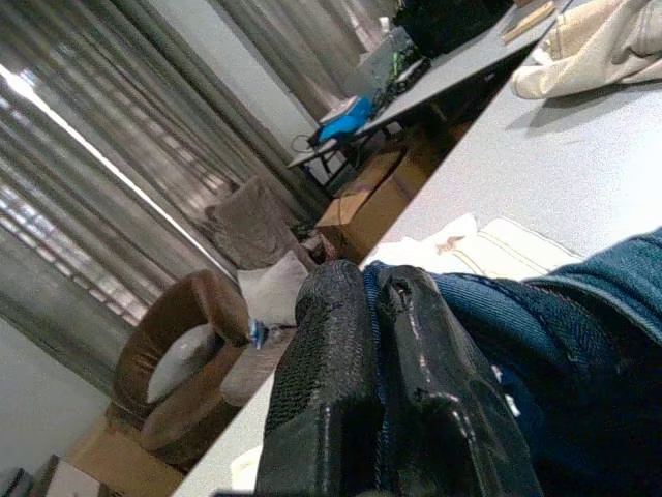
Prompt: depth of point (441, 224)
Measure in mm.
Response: It's 580mm away.

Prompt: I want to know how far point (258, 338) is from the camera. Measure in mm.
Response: Depth: 1287mm.

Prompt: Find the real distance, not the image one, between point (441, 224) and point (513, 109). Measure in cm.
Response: That's roughly 26.8cm.

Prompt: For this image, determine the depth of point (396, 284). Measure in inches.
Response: The depth is 3.4in.

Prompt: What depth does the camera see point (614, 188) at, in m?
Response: I'd estimate 0.397m.

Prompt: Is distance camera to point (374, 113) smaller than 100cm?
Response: No.

